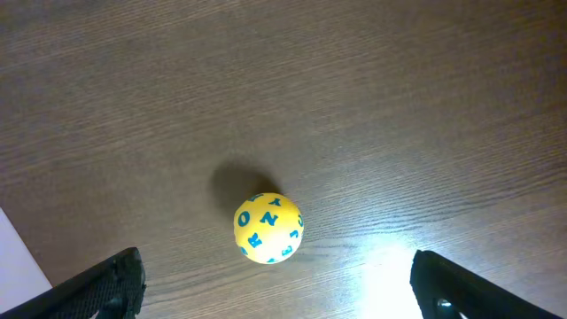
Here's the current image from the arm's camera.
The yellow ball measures 2.4 inches across.
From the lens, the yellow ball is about 9.7 inches away.
